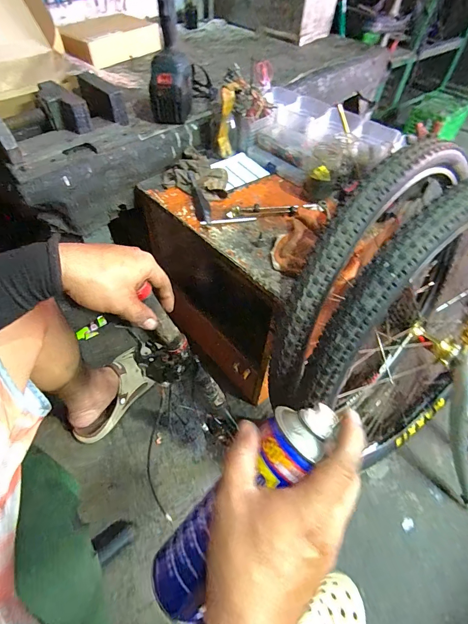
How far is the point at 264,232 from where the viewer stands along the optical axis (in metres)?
0.629

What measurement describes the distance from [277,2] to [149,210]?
991 mm

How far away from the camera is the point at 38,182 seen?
0.576 meters

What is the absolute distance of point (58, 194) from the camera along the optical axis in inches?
23.71

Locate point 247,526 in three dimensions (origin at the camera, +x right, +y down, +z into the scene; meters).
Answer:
(0.008, 0.148, 0.263)

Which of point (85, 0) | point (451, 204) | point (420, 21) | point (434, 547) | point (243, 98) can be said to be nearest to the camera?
point (451, 204)

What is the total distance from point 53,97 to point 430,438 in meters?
1.130

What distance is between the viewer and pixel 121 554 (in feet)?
2.422

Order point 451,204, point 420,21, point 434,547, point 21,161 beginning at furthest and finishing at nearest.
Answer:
point 420,21, point 434,547, point 21,161, point 451,204

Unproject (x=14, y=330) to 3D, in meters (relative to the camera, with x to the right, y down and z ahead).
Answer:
(-0.289, 0.019, 0.428)

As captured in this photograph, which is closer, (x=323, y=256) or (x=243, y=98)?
(x=323, y=256)

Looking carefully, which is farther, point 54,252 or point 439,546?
point 439,546

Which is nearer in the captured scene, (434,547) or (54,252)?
(54,252)

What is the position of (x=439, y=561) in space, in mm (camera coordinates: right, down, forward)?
(415, 495, 787)

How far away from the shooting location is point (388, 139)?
693mm

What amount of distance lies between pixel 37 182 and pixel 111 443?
634 millimetres

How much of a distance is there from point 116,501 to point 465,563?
0.743 m

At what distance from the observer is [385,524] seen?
0.813 meters

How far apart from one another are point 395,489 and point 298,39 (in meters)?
1.387

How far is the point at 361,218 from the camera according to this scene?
0.468 meters

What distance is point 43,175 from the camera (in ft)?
1.890

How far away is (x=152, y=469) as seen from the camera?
844 mm

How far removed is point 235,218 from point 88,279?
366mm
